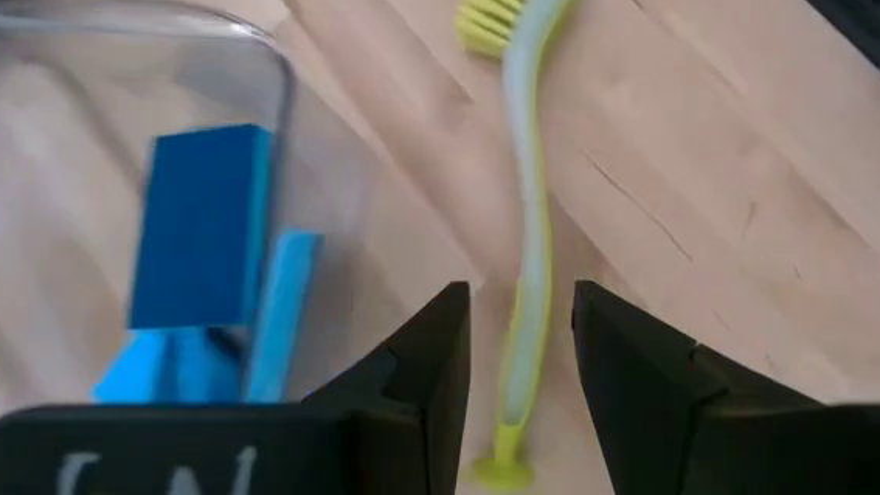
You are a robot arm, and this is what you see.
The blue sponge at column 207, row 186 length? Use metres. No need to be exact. About 0.10 metres, I think.
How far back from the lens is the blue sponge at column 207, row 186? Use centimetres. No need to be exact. The depth is 26 centimetres.
